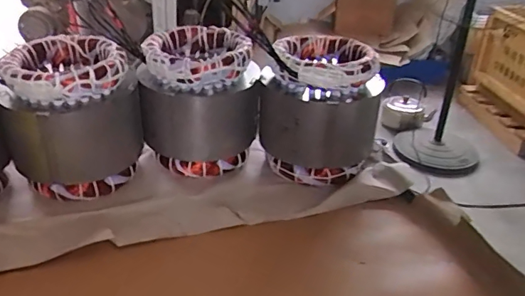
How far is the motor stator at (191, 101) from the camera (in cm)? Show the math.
Endpoints: (198, 26), (198, 177)
Real span ~ 20.0 cm
Apparent span = 177 - 26 = 151 px
Focal length ~ 470 px
Depth = focal length * real span / apparent span = 470 * 20.0 / 151 = 62.3 cm
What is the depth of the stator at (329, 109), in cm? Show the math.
Endpoints: (318, 34), (318, 185)
Real span ~ 19.5 cm
Apparent span = 185 - 34 = 151 px
Depth = focal length * real span / apparent span = 470 * 19.5 / 151 = 60.7 cm
